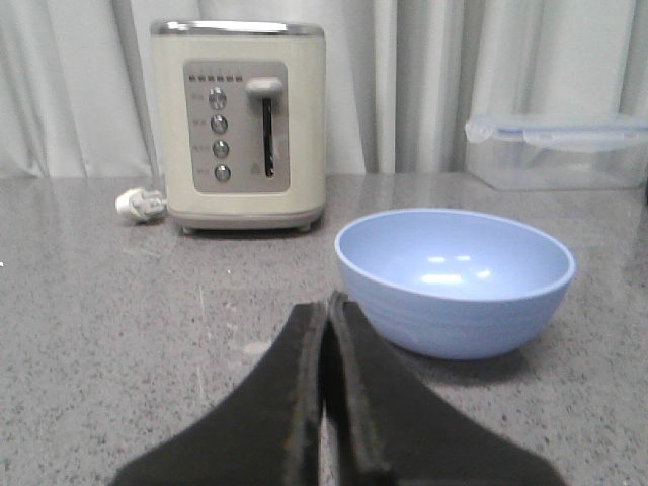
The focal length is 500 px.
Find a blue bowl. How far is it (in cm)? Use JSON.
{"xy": [453, 284], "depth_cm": 34.5}
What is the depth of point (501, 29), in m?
0.661
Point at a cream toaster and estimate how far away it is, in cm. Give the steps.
Location: (239, 85)
Endpoints: (238, 22), (238, 228)
Size in the image = 228 - 22 = 206 px
Physical size ≈ 17.1 cm
Depth = focal length · physical size / size in the image = 500 · 17.1 / 206 = 41.5 cm
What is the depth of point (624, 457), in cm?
21.5
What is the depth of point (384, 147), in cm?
70.0
